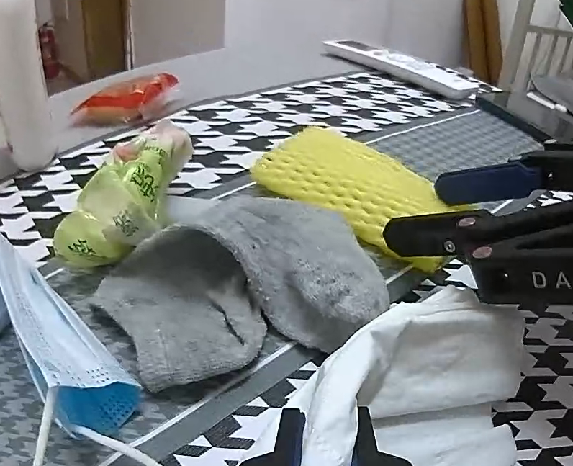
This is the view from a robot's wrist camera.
### So how far away from us is the spot at pixel (173, 309) in this picture?
16.7 cm

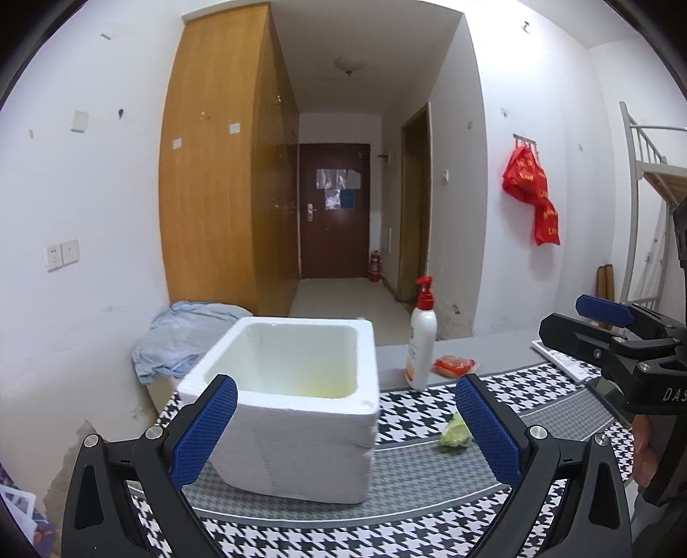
### So how far away from us is the spot at pixel (414, 520) in this picture?
20.8 cm

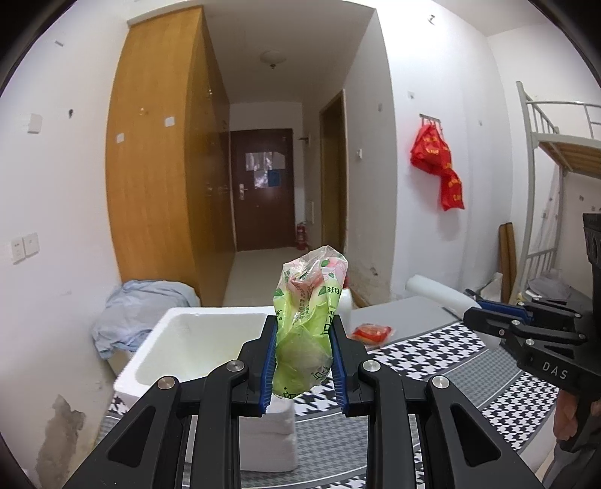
### So how far away from us is the spot at pixel (303, 101) in this picture?
318.6 cm

